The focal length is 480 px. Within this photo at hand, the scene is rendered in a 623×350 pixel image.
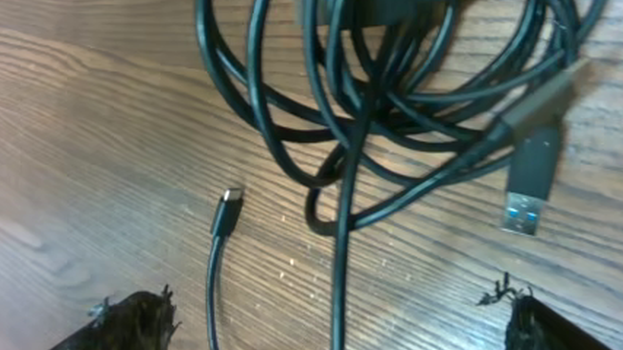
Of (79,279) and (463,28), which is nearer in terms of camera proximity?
(463,28)

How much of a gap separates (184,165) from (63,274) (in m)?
0.177

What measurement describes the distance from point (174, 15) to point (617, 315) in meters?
0.260

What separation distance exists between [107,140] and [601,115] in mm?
294

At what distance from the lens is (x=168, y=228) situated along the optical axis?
0.303 meters

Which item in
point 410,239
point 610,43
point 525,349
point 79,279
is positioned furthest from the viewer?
point 79,279

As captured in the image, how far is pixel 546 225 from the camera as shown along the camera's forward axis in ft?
0.564

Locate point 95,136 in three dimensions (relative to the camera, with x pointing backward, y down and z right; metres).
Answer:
(-0.336, -0.027, -0.149)

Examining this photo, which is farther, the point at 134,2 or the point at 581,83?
the point at 134,2

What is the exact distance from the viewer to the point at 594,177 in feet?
0.525

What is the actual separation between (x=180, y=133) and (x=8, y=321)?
308 mm

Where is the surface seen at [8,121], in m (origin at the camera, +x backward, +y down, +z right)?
(-0.409, -0.045, -0.253)

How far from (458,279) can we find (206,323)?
162 millimetres

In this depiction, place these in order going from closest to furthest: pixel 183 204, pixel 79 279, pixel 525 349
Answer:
pixel 525 349, pixel 183 204, pixel 79 279

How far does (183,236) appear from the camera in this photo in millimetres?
296

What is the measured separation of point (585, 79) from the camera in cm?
15.7

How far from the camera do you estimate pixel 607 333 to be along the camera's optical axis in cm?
16.6

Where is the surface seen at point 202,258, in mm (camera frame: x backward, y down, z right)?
(-289, 49, -64)

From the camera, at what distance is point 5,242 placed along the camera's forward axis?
44.1 centimetres

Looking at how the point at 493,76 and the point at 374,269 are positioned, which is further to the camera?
the point at 374,269

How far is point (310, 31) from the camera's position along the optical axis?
14.4 centimetres

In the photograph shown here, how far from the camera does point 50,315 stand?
1.342 ft

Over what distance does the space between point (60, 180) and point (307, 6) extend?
0.301 m
